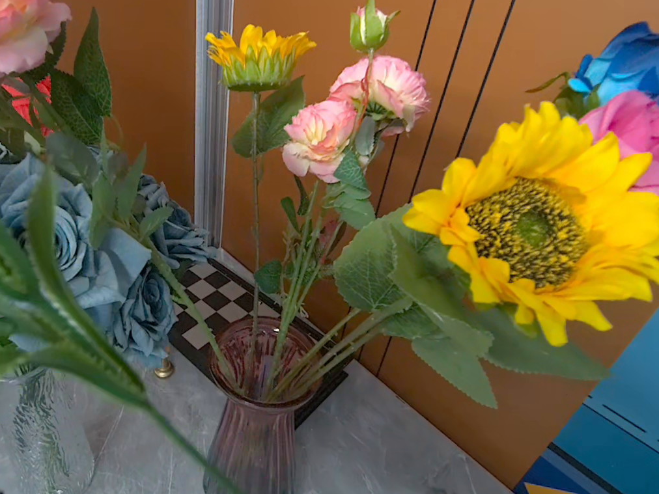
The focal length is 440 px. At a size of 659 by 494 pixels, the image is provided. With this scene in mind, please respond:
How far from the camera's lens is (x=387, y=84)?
34.8 cm

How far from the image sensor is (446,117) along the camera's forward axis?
521 mm

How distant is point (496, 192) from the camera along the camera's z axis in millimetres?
201

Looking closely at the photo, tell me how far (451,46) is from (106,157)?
1.276ft

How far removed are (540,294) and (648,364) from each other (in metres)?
0.365

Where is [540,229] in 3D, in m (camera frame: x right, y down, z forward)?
(0.078, -0.006, 0.201)

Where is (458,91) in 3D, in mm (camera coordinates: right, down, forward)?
(122, -147, 505)

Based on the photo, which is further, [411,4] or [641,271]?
[411,4]

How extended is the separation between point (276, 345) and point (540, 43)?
0.338m

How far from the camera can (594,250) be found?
0.200 metres

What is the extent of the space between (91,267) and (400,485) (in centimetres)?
48.1

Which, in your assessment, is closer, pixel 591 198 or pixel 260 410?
pixel 591 198

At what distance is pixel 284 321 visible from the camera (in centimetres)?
40.3

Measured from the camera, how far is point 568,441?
0.549 m

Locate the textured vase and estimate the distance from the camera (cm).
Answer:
(50,444), 37.3 cm

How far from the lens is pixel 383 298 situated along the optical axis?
28.8cm

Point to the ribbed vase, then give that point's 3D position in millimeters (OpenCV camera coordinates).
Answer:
(253, 452), at (-71, 176, 391)

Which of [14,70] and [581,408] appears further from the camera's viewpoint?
[581,408]

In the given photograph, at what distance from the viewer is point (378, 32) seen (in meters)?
0.345
